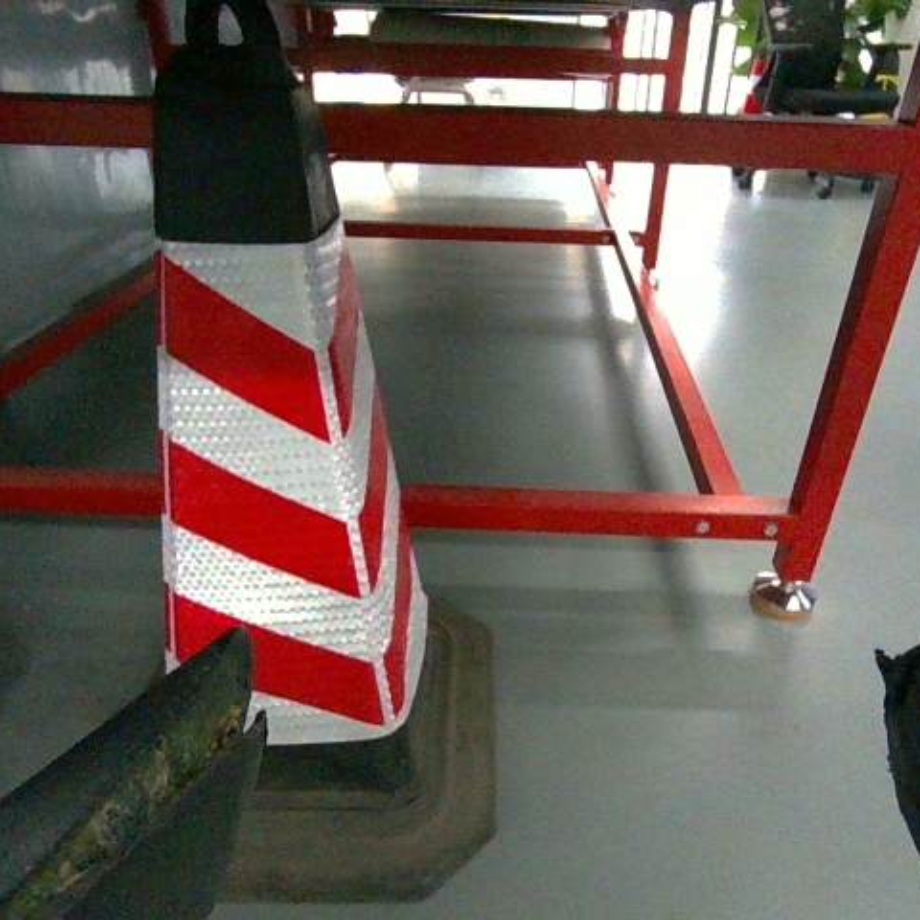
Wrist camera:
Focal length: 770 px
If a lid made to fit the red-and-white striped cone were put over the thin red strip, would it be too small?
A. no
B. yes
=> A. no
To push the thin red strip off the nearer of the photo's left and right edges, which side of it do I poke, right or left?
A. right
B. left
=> A. right
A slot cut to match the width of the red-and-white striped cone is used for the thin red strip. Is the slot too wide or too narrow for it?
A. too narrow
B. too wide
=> B. too wide
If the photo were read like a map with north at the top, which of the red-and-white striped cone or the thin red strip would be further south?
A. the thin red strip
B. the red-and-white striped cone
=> B. the red-and-white striped cone
